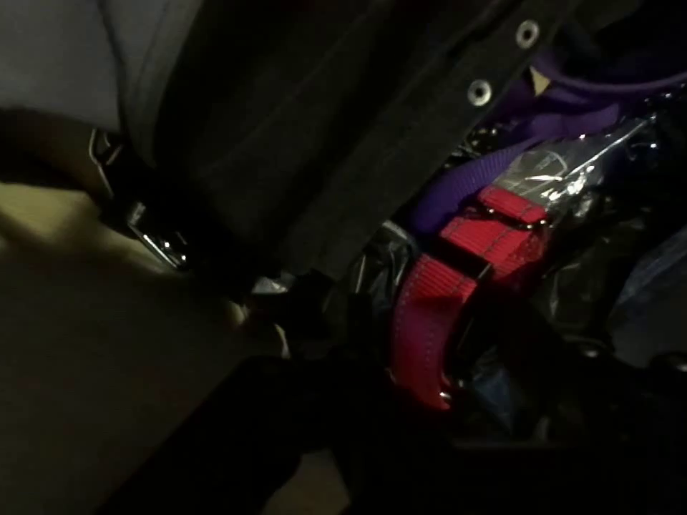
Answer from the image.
**Which one is less deep in the scene, the purple strap at (466, 174) or the dark bag at (338, 129)?**
dark bag

**depth check: the spot at (333, 222) vs the spot at (103, 262), which is farther**
spot at (103, 262)

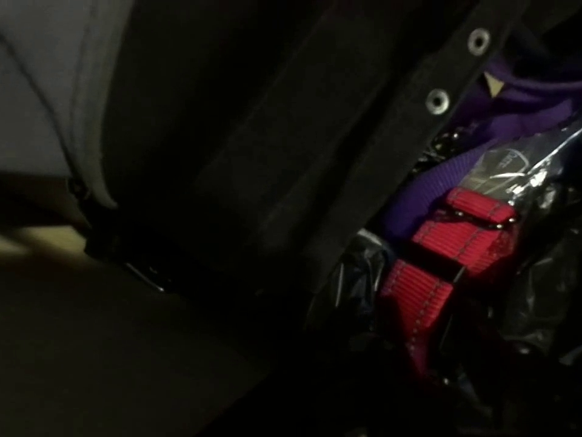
**Which one is less deep in the scene, the spot at (371, 243) or the spot at (367, 27)?**
spot at (367, 27)

**depth check: the spot at (340, 59) vs the spot at (397, 255), which is farther**
spot at (397, 255)

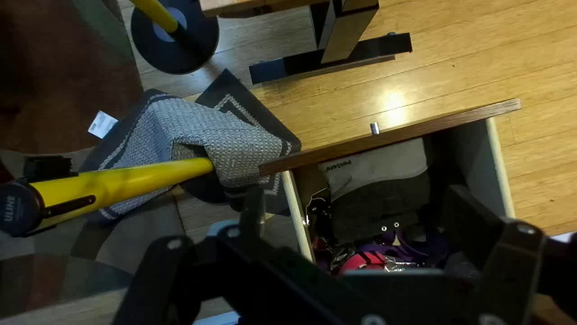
**Which one is less deep in the scene, the grey pouch at (378, 166) or the pulled-out drawer at (391, 137)?**
pulled-out drawer

**depth check: the pink straps at (364, 260) vs the draped grey mat at (202, 128), which is farther**
draped grey mat

